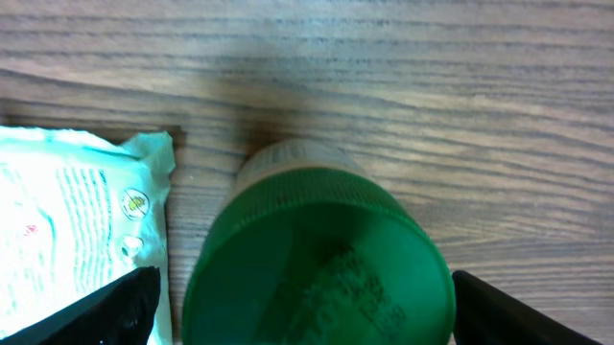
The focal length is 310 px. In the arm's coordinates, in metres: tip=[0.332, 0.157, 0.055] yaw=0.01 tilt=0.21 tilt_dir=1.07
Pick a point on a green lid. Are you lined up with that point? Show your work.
Green lid: at (320, 271)
Spot straight below the gripper: (303, 285)
Error right in the image ≈ 0.001 m
Error up in the image ≈ 0.018 m
Image right, in the arm's axes = (cos(yaw), sin(yaw)) = (cos(0.01), sin(0.01)) = (1.000, 0.010)
Image up, in the arm's axes = (-sin(yaw), cos(yaw)) = (-0.010, 1.000)
Move = error right × image right + error up × image up = 0.001 × (1.000, 0.010) + 0.018 × (-0.010, 1.000) = (0.001, 0.018) m
Goal = tip + move = (0.332, 0.157) + (0.001, 0.018) = (0.333, 0.175) m
Length of the move = √(0.001² + 0.018²) = 0.018 m
Lined up (within 0.02 m)? 0.018 < 0.02, so yes
